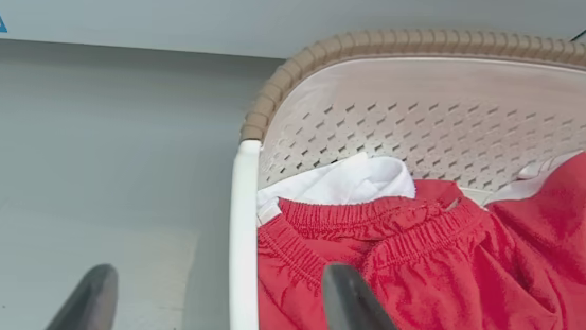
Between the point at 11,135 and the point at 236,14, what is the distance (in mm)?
178

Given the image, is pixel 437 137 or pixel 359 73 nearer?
pixel 359 73

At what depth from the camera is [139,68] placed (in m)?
0.403

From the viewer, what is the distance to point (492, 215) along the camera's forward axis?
1.148ft

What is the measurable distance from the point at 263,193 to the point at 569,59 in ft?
0.556

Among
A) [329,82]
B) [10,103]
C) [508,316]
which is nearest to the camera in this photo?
[329,82]

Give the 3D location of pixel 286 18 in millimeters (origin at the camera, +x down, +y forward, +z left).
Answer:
(-87, 337, 5)

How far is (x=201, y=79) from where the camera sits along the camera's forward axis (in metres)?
0.413

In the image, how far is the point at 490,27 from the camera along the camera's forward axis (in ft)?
1.172

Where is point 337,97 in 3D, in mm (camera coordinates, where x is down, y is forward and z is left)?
(-33, 280, -22)

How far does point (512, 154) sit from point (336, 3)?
14.5 cm

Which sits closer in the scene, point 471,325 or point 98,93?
point 471,325

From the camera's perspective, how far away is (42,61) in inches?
14.98

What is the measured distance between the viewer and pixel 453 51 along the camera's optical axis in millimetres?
276

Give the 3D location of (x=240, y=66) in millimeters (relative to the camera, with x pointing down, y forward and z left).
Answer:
(-76, 426, 43)

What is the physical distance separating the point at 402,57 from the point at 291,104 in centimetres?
5.7

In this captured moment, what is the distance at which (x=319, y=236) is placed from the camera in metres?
0.319

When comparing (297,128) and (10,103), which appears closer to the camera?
(297,128)

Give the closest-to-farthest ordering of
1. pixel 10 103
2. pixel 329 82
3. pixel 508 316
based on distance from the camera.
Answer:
pixel 329 82 < pixel 508 316 < pixel 10 103

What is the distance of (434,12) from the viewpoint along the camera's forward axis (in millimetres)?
343

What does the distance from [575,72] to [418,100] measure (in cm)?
7.7

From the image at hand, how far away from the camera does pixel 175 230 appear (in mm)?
359

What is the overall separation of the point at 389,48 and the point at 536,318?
0.581ft
